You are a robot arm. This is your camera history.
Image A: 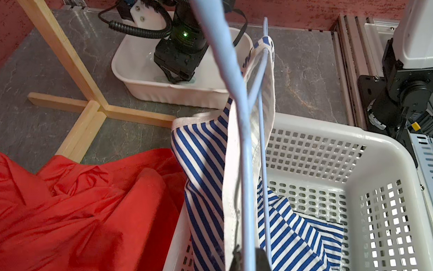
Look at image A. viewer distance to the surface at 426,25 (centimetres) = 24
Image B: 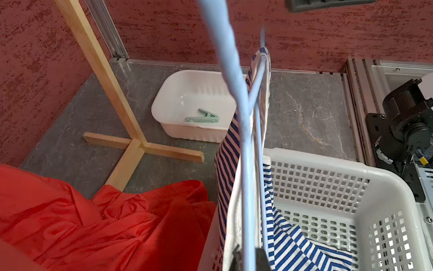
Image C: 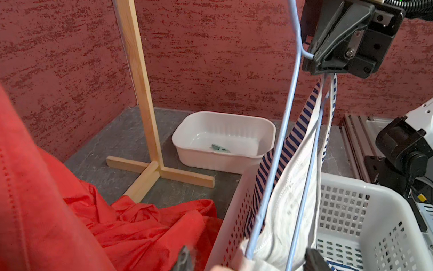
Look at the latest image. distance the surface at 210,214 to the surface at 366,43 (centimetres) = 37
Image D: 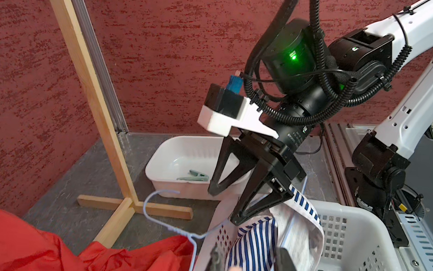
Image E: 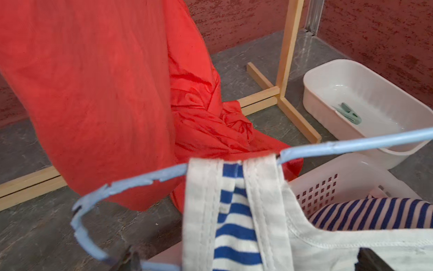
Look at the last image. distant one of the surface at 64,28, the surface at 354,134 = surface at 354,134
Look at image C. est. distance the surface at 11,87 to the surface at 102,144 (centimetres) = 23
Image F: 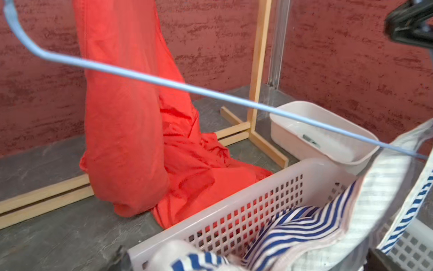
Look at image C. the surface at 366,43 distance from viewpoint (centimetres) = 23
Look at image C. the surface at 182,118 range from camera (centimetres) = 79
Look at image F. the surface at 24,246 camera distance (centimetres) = 39
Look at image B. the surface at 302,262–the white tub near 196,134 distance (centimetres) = 30
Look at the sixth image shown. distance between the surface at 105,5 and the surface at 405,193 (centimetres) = 30
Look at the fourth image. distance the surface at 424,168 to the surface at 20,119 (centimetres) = 97
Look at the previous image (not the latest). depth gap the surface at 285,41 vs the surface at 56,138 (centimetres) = 28
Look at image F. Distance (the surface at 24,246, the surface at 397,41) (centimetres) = 52
